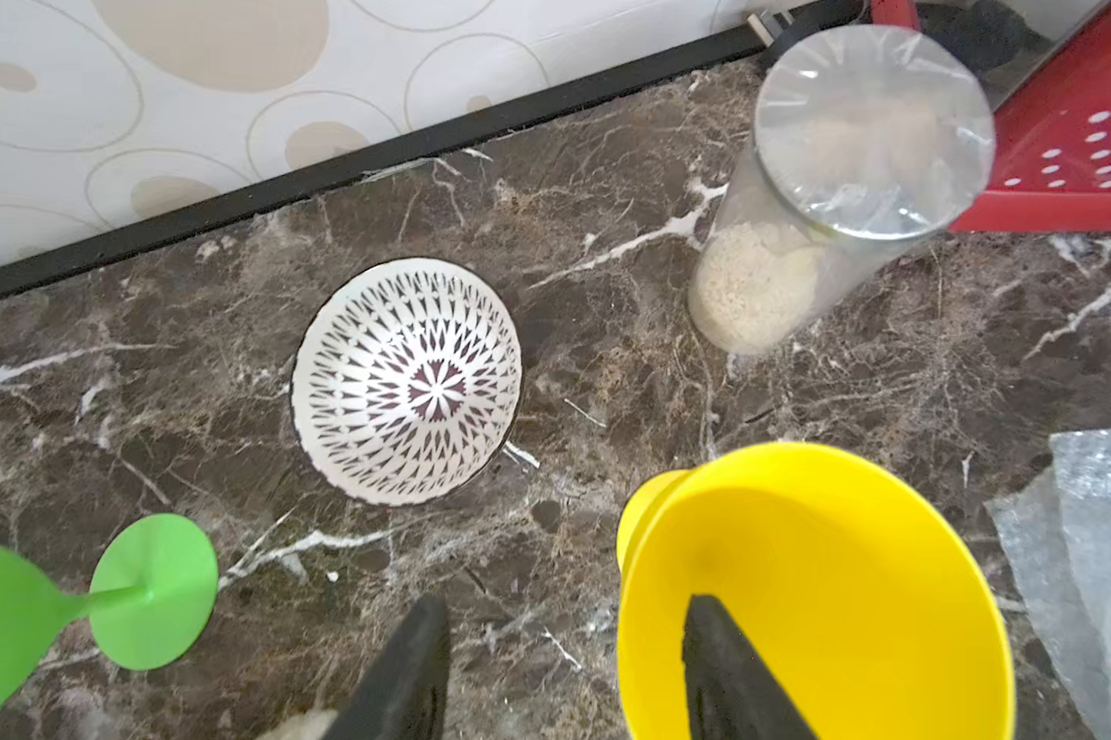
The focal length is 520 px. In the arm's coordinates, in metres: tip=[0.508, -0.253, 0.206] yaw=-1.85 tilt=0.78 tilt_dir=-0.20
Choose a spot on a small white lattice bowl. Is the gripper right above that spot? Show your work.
Small white lattice bowl: pixel (406, 379)
Spot straight below the gripper: (593, 549)
Gap right in the image ≈ -0.103 m
Gap up in the image ≈ 0.084 m
Image right, in the arm's axes = (cos(yaw), sin(yaw)) = (cos(-1.85), sin(-1.85)) = (-0.276, -0.961)
Image up, in the arm's axes = (-sin(yaw), cos(yaw)) = (0.961, -0.276)
Move = gap right × image right + gap up × image up = -0.103 × (-0.276, -0.961) + 0.084 × (0.961, -0.276) = (0.109, 0.076) m
Goal = tip + move = (0.508, -0.253) + (0.109, 0.076) = (0.617, -0.177) m
Length of the move = √(0.109² + 0.076²) = 0.133 m
Lined up (within 0.02 m)? 0.133 ≥ 0.02, so no
